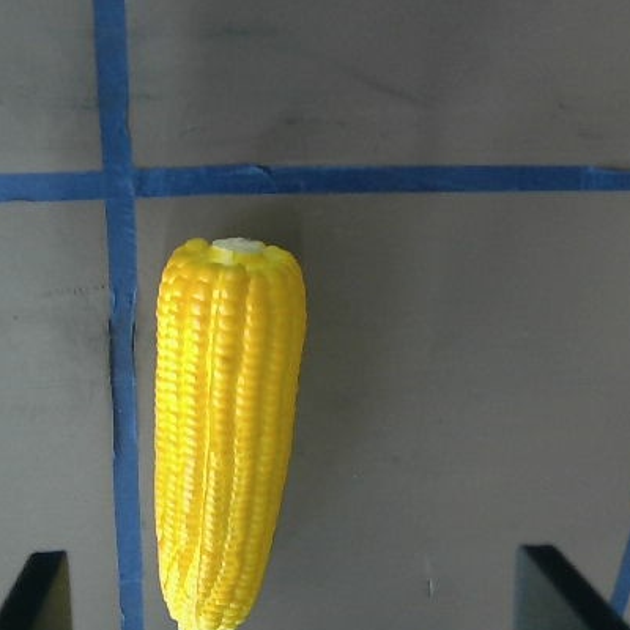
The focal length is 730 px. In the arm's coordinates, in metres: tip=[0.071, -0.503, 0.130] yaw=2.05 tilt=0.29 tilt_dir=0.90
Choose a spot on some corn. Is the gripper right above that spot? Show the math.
Corn: pixel (230, 317)
Going straight down, the gripper lands at: (237, 391)
Error right in the picture ≈ -0.001 m
Error up in the picture ≈ 0.026 m
Picture right, in the arm's axes = (cos(yaw), sin(yaw)) = (cos(2.05), sin(2.05)) = (-0.461, 0.887)
Picture up, in the arm's axes = (-sin(yaw), cos(yaw)) = (-0.887, -0.461)
Move = error right × picture right + error up × picture up = -0.001 × (-0.461, 0.887) + 0.026 × (-0.887, -0.461) = (-0.023, -0.013) m
New position = tip + move = (0.071, -0.503) + (-0.023, -0.013) = (0.048, -0.516) m
Distance to move = √((-0.023)² + (-0.013)²) = 0.026 m
Lined up (within 0.02 m)? 0.026 ≥ 0.02, so no
